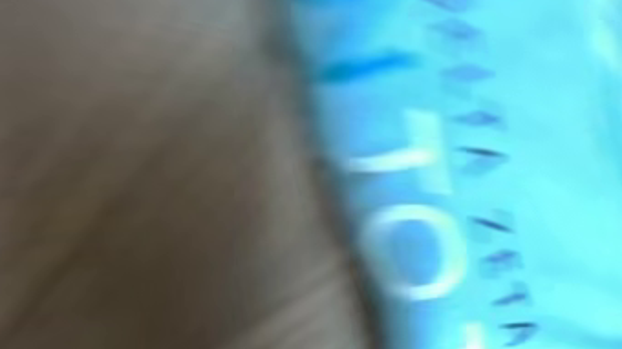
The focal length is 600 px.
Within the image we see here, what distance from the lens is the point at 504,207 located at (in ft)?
0.866

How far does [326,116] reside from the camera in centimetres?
25.5

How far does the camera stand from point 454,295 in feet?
0.837

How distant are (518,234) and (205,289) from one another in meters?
0.143

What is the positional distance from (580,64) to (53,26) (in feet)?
0.732

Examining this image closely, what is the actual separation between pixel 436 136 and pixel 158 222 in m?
0.123

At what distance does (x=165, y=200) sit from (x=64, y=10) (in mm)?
81

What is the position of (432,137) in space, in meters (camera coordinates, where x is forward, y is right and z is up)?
(0.256, 0.053, 0.015)

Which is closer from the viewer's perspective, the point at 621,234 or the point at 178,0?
the point at 178,0

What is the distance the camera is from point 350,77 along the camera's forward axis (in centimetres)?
25.2

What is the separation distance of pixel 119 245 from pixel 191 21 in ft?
0.316

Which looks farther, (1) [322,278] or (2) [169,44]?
(1) [322,278]

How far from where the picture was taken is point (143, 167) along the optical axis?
25.0cm

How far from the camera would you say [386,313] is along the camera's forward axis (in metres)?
0.270

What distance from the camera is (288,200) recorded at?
25.9 centimetres

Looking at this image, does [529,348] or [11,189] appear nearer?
[11,189]

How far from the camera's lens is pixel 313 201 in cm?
26.1

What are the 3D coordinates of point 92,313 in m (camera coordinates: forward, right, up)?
(0.254, -0.093, -0.059)

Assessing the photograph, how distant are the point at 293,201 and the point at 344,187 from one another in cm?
2.3

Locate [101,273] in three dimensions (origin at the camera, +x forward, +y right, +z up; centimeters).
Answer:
(25.3, -8.8, -4.2)

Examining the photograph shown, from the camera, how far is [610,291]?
0.914 ft
